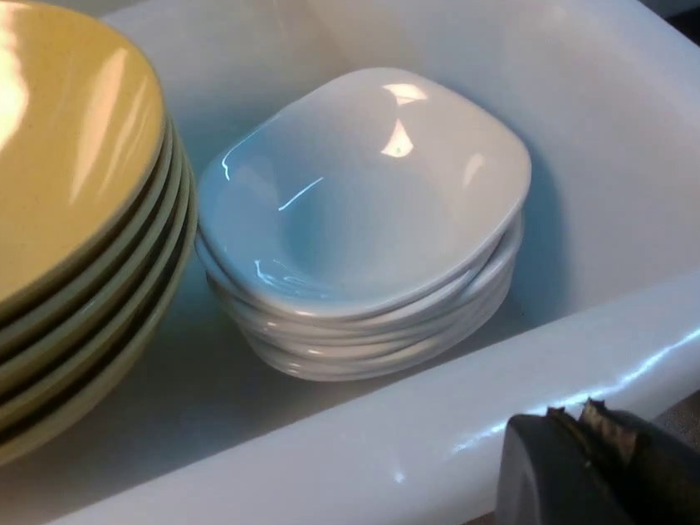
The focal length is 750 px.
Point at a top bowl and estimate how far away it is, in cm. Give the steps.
Location: (366, 193)
Endpoints: (241, 287), (482, 110)
Apparent size = sqrt((482 - 241)^2 + (287 - 110)^2) = 299 px
True size: about 12.6 cm
Distance = focal length * true size / apparent size = 750 * 12.6 / 299 = 31.6 cm
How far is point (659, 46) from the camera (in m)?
0.223
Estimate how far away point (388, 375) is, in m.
0.323
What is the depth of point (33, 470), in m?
0.348
